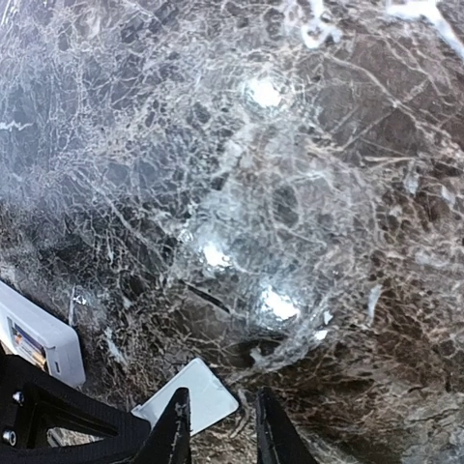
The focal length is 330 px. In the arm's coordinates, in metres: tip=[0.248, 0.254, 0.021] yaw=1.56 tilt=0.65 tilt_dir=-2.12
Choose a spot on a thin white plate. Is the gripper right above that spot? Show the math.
Thin white plate: pixel (213, 403)
Spot straight below the gripper: (243, 383)
Gap right in the picture ~ -0.012 m
Gap up in the picture ~ -0.014 m
Picture right, in the arm's axes = (cos(yaw), sin(yaw)) = (cos(1.56), sin(1.56)) = (0.011, 1.000)
Picture up, in the arm's axes = (-sin(yaw), cos(yaw)) = (-1.000, 0.011)
Move = gap right * picture right + gap up * picture up = -0.012 * (0.011, 1.000) + (-0.014) * (-1.000, 0.011) = (0.014, -0.012) m
Target = tip + move = (0.248, 0.254) + (0.014, -0.012) = (0.262, 0.242) m
Distance to move = sqrt(0.014**2 + (-0.012)**2) = 0.018 m
Lined up (within 0.02 m)? 0.018 < 0.02, so yes
